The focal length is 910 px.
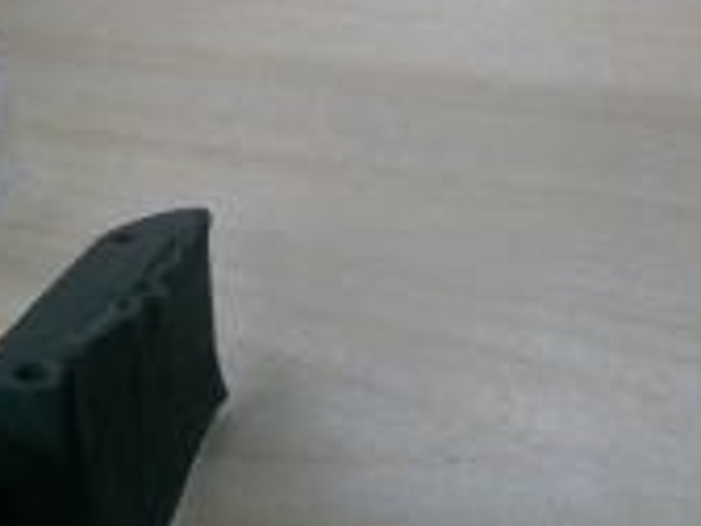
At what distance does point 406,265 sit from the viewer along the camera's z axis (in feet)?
0.448

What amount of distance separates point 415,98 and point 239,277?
41 millimetres

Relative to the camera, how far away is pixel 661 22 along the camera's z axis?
0.495ft

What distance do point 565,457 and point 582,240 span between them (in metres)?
0.033

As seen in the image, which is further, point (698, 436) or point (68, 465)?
point (698, 436)

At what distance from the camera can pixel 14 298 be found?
0.142 meters

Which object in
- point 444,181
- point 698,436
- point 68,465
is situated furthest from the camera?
point 444,181

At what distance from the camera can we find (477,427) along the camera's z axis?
0.125m

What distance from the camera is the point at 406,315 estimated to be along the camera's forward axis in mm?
133

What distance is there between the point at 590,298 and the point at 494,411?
0.87 inches

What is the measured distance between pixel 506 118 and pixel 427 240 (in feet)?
0.083

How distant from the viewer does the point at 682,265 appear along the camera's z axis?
0.431 ft

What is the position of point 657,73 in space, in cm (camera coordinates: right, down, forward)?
(5.2, -3.2, 14.6)

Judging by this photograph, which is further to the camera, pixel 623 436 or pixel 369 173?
pixel 369 173

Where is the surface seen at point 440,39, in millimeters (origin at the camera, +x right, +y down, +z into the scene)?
(16, -39, 154)

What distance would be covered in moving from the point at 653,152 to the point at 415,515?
0.067 meters

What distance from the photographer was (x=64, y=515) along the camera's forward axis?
0.071m

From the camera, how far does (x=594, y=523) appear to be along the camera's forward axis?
4.63 inches

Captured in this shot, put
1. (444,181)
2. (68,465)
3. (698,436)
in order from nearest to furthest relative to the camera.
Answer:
(68,465)
(698,436)
(444,181)

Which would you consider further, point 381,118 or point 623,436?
point 381,118

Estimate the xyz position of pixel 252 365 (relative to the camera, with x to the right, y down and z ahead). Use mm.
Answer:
(-14, 14, 133)

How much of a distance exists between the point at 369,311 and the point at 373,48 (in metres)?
0.048

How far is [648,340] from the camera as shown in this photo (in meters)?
0.127
